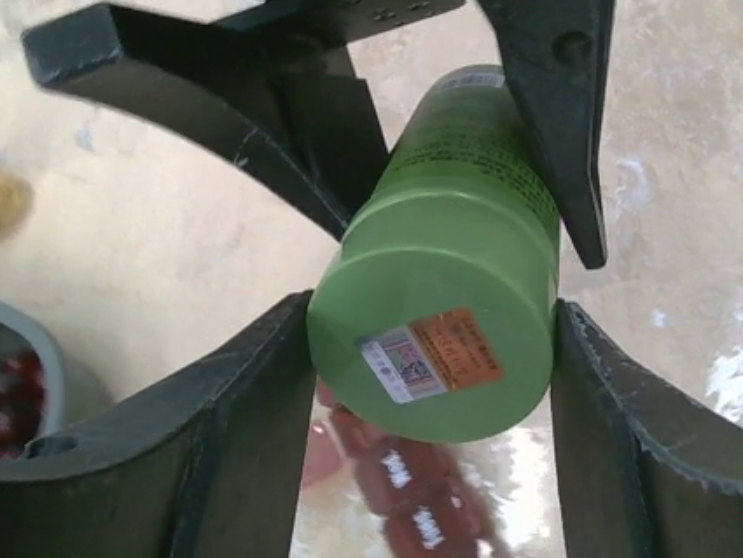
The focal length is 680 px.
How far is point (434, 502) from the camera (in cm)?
29.7
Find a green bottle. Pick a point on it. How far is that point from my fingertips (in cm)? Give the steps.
Where the fingertips would meet: pixel (433, 317), depth ≈ 14.8 cm
Green bottle: pixel (430, 308), depth ≈ 12.8 cm
Ahead = object depth − fingertip depth = 12.8 − 14.8 = -2.0 cm
Right of the fingertips ≈ 0.1 cm
Down from the fingertips ≈ -0.5 cm
Total distance = √(ahead² + right² + down²) = √((-2.0)² + 0.1² + (-0.5)²) = 2.1 cm
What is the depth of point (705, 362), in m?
0.316
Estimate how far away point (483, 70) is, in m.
0.202
